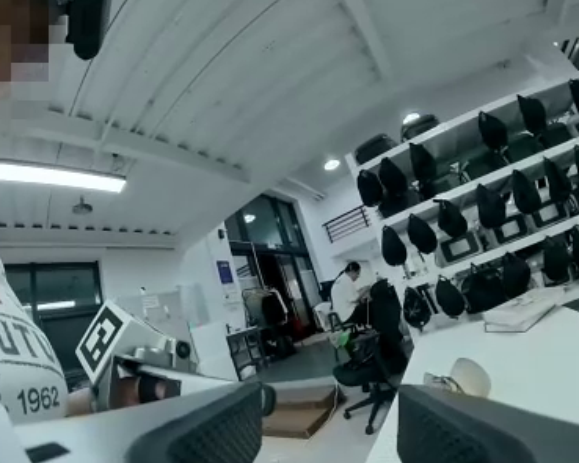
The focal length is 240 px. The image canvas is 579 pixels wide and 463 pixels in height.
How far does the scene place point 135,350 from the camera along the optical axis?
17.7cm

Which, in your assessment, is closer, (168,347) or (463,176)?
(168,347)

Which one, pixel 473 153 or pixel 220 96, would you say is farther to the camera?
pixel 220 96

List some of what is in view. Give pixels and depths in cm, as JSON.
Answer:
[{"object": "case", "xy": [463, 379], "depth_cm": 36.3}]

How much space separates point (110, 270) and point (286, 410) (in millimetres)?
2701

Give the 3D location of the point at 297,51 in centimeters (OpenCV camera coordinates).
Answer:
(1.8, -136.5, 160.8)

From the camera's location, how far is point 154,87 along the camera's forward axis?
5.017 feet

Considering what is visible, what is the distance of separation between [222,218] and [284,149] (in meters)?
1.268

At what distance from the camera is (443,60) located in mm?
1782

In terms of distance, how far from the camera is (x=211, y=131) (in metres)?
2.115

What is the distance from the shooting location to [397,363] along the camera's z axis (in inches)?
60.79

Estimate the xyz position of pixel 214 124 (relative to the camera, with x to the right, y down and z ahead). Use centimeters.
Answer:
(-68.2, -95.3, 206.2)

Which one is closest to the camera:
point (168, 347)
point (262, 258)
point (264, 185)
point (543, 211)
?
point (168, 347)

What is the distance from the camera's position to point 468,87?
6.972ft

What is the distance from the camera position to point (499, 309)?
0.577 metres

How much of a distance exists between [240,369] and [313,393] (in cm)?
154.9

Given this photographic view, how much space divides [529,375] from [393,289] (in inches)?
65.16

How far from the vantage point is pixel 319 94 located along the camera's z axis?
2060mm
